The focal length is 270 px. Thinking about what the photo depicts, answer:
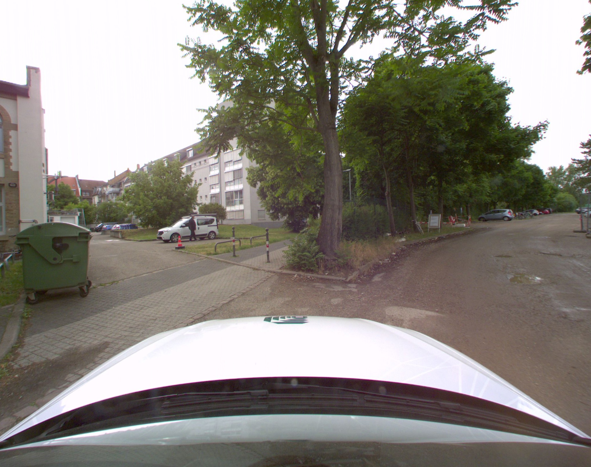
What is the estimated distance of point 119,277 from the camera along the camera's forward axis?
685cm

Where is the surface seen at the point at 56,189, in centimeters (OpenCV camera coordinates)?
(-1370, -244, 1438)

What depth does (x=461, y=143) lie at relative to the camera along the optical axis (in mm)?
14185

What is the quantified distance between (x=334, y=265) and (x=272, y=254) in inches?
148

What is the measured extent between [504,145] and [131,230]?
3298 centimetres

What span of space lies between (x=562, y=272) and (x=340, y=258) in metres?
4.79

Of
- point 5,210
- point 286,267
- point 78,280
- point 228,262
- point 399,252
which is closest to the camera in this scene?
point 78,280

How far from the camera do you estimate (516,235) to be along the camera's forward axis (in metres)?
14.5

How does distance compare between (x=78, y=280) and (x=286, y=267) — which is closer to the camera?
(x=78, y=280)

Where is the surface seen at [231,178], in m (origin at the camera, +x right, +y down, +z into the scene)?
(-10.00, -8.48, 40.38)

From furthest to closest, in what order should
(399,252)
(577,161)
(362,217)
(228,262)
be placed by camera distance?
(577,161) > (362,217) > (399,252) > (228,262)

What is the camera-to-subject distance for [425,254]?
29.9ft

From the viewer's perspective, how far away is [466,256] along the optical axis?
865 cm

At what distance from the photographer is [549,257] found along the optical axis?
26.3 feet

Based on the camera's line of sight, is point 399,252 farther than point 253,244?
No

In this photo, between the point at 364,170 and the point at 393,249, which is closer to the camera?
the point at 393,249

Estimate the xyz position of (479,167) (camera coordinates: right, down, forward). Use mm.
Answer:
(13103, -4704, 19561)

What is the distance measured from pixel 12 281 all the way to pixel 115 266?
2.72 meters

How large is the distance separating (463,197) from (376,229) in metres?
25.2

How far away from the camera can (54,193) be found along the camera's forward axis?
14451 millimetres

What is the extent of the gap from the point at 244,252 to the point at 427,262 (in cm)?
650

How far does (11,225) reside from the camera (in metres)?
11.4

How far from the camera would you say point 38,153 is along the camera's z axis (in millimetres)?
11722
